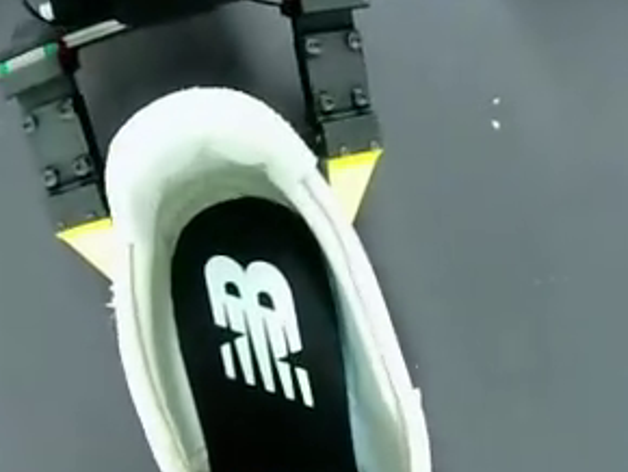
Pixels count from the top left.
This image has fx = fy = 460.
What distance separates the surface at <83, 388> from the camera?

Roughly 18.8 cm.

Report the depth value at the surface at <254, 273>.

16.2 cm or so.

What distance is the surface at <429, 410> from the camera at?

20.4 cm from the camera.

